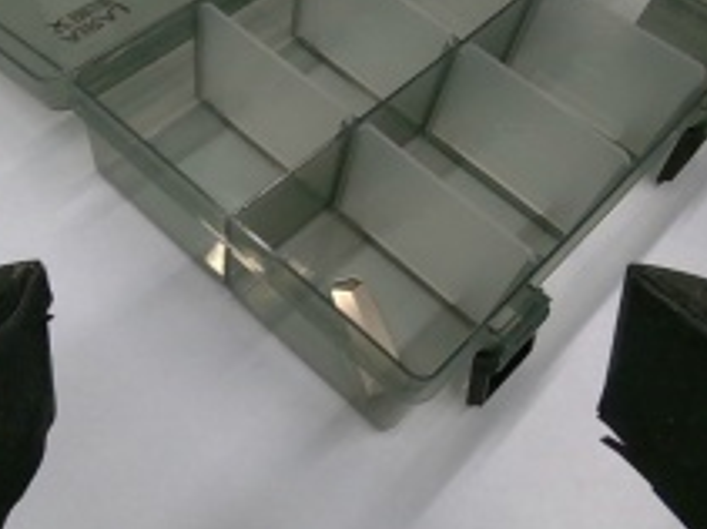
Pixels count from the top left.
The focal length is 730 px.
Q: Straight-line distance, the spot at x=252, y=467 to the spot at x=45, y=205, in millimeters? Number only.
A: 107
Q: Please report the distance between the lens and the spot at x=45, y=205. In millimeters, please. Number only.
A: 223
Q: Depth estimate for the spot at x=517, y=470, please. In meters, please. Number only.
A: 0.204
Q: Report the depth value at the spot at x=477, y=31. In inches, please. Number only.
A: 9.4
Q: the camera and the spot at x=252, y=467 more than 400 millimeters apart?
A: no
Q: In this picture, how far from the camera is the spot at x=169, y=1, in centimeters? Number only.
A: 27.4
